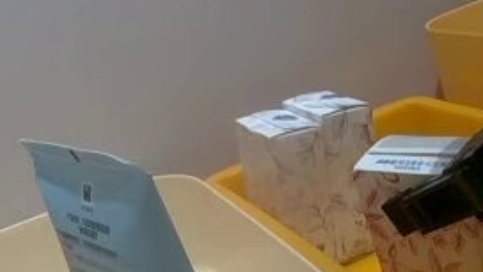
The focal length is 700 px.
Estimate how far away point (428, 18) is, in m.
0.532
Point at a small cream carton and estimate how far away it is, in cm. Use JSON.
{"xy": [341, 116], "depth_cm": 41.9}
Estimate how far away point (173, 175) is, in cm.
49.1
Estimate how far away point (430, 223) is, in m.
0.284
